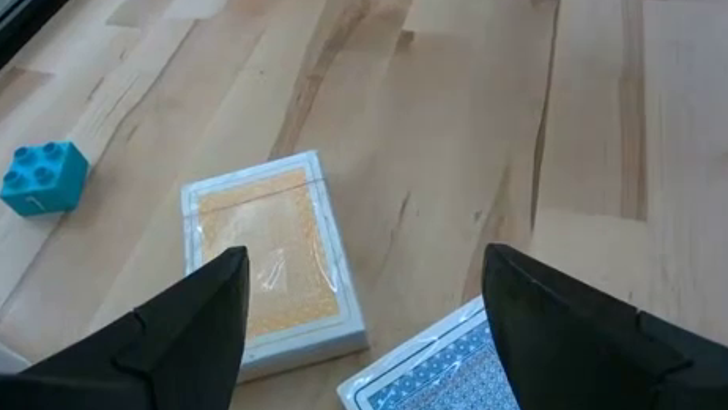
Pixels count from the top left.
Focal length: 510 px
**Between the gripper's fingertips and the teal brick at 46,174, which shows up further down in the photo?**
the gripper's fingertips

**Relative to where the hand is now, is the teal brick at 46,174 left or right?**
left

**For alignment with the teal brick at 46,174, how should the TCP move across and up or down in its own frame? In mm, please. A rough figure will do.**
left by 149; down by 30

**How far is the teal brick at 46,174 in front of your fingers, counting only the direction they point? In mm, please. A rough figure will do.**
143

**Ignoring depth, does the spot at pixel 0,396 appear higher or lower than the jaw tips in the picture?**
lower

